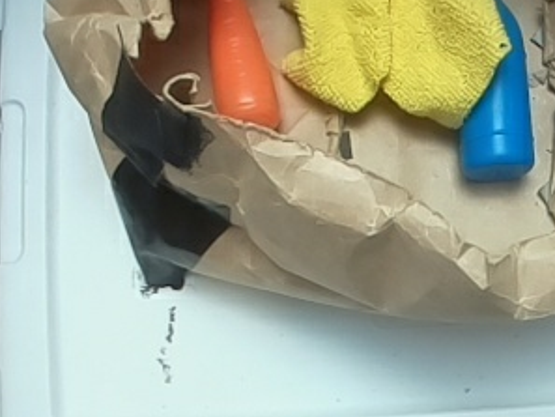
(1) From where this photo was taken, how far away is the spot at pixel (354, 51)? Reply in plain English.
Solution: The depth is 29.4 centimetres.
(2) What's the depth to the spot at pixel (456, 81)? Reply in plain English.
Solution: Roughly 27.7 centimetres.
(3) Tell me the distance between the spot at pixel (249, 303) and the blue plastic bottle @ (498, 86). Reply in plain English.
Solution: Around 15.4 centimetres, point to point.
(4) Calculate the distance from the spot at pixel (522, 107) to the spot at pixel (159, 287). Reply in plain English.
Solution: About 19.2 centimetres apart.
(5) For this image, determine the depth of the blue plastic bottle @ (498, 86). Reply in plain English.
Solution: The depth is 27.9 centimetres.
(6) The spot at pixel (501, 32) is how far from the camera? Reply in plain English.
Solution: Its depth is about 27.2 centimetres.
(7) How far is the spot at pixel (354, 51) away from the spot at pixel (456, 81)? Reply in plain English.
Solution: About 4.9 centimetres apart.
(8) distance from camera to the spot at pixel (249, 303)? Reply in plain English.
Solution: The depth is 30.2 centimetres.
